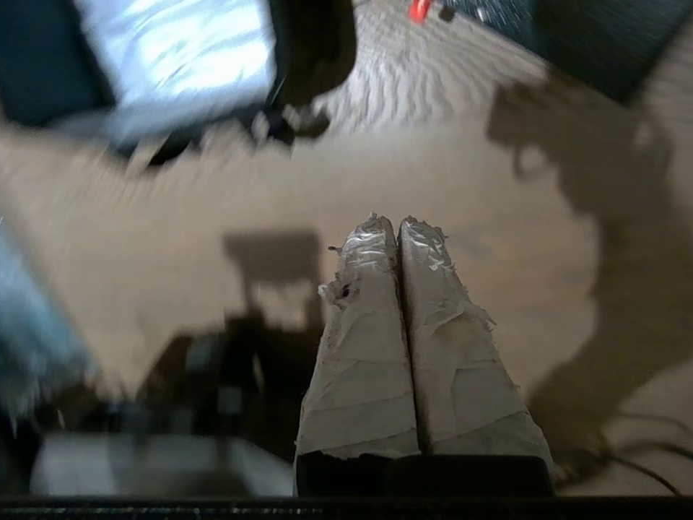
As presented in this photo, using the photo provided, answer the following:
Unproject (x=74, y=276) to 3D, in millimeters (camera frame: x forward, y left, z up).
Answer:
(728, 424, -27)

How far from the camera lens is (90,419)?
0.538m

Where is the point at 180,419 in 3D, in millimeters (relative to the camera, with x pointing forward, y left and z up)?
(506, 181, -174)

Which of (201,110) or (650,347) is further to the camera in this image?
(650,347)

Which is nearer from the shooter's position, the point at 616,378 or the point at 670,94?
the point at 670,94

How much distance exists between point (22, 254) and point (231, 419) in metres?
0.476

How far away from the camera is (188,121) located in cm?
42.8

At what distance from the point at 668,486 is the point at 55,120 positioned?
0.951m

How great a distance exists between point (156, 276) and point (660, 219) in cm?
67.0

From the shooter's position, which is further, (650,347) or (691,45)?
(650,347)

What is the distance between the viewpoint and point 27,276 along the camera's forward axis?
0.724 meters

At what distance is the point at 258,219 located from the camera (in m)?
0.626

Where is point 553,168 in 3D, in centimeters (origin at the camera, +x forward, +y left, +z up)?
(52.7, -23.6, 10.4)

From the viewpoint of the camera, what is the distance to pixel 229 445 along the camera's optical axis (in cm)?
47.0

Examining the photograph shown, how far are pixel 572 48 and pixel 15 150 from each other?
2.374 ft

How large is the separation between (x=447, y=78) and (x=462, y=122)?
5.1 centimetres

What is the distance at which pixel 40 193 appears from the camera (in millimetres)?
677

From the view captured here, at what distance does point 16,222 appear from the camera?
0.707 metres

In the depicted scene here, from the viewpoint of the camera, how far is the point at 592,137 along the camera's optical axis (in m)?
0.506

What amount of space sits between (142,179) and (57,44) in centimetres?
18.5

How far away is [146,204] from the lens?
64.9 cm
